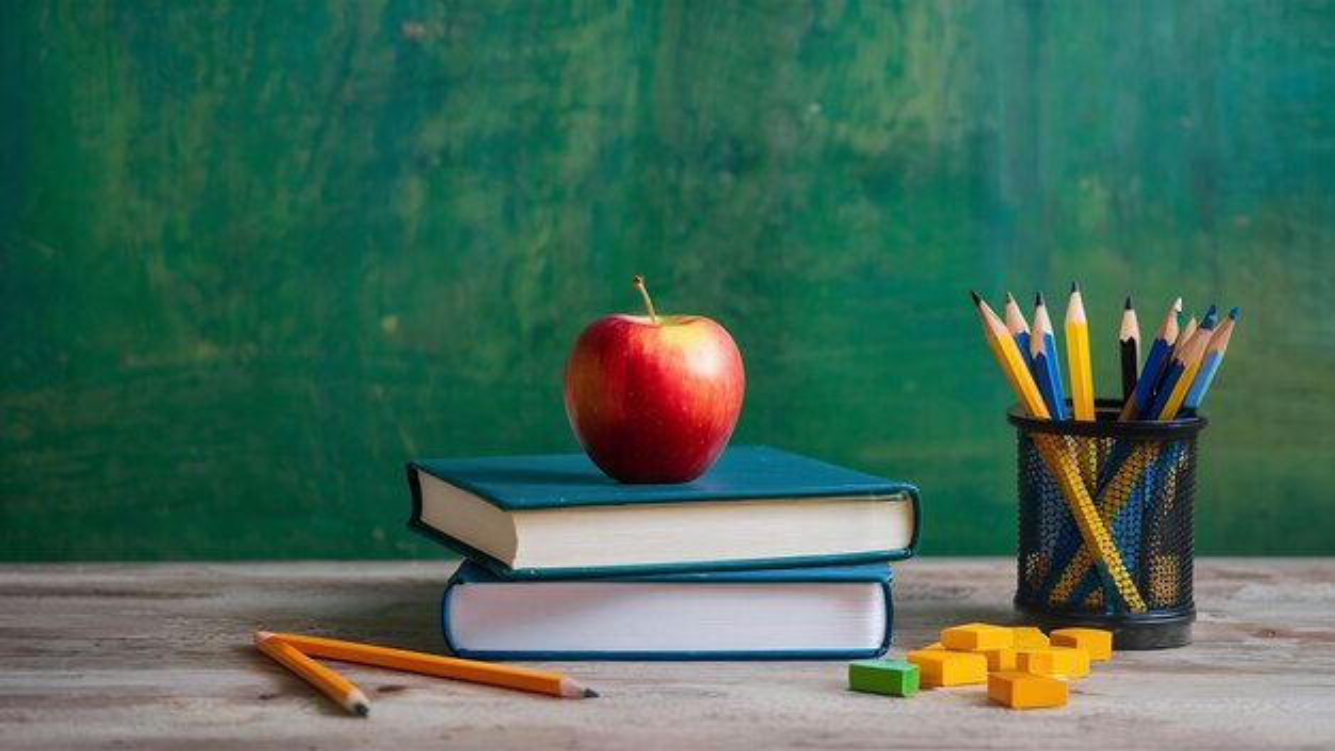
the blue hardcover book located at (660, 515) to the blue colored pencil located at (1048, 361) dist (millimeters): 186
the red apple - width (millimeters): 78
the blue hardcover book located at (660, 515) length estimate (millimeters): 210
lens-to-red apple distance (millimeters): 1191
